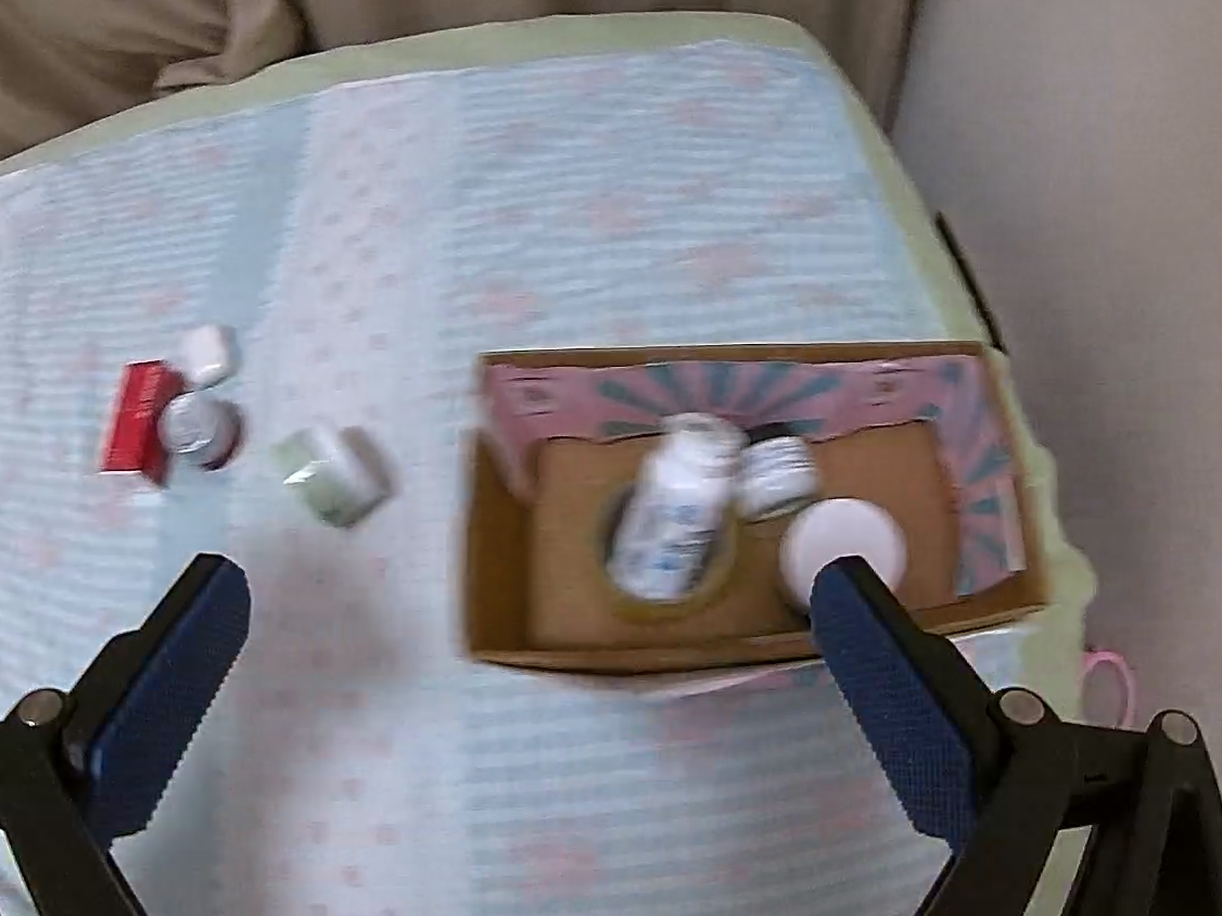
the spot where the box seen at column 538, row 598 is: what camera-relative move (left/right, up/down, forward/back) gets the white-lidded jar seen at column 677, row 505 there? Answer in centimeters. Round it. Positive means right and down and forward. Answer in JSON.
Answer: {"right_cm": -7, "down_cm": 7, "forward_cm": 5}
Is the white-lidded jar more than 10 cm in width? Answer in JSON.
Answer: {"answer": false}
